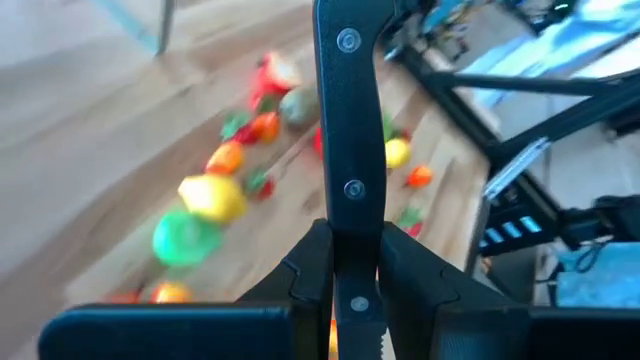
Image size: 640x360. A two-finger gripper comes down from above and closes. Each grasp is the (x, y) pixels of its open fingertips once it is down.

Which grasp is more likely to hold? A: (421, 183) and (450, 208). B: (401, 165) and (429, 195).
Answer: B

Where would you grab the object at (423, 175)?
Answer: [[407, 165], [423, 193]]

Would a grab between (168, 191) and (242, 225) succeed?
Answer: Yes

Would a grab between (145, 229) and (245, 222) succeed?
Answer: Yes

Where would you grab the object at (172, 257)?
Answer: [[156, 207], [232, 239]]

